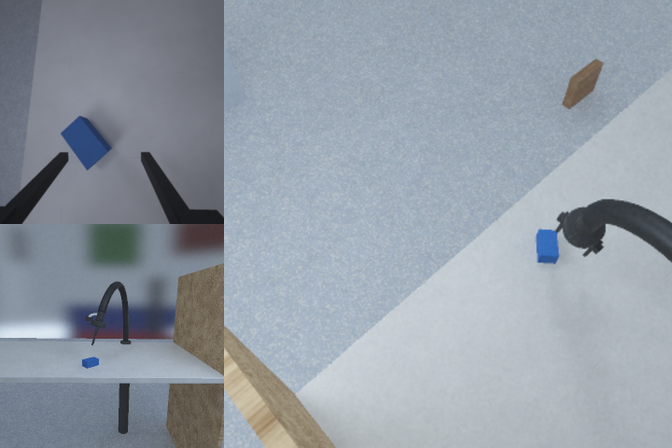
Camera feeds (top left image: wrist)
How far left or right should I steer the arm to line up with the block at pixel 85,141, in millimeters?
37 millimeters left

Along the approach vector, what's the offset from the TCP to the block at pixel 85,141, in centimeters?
approx. 7.4 centimeters

